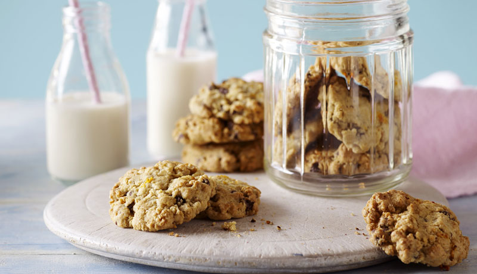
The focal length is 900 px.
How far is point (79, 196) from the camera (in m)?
0.67
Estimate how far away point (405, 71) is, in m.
0.67
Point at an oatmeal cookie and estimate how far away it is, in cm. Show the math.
Position in the image: (160, 196)
Endpoints: (109, 209), (214, 183)
Apparent span = √((214 − 109)² + (209 − 183)²) = 108 px
Actual span ≈ 7.2 cm
Depth = focal length × actual span / apparent span = 900 × 7.2 / 108 = 60.0 cm
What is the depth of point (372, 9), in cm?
63.7
